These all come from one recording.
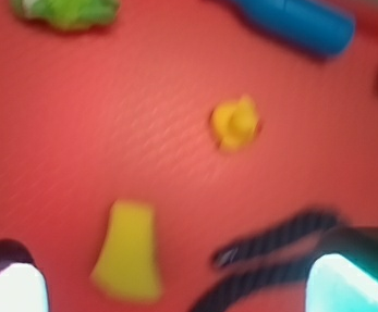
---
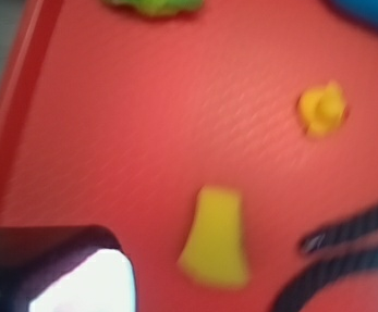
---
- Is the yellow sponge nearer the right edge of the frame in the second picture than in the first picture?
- yes
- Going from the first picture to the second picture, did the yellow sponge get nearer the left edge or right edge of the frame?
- right edge
